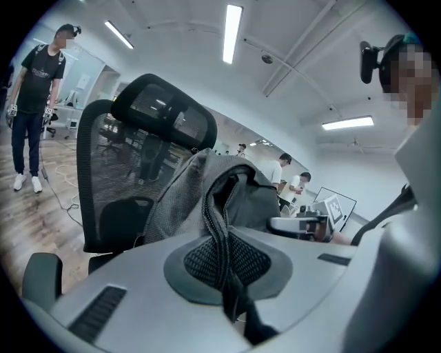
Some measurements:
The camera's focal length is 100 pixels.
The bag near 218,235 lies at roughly 0.08 m from the camera.
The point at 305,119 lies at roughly 2.69 m from the camera.
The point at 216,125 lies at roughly 0.38 m from the camera.
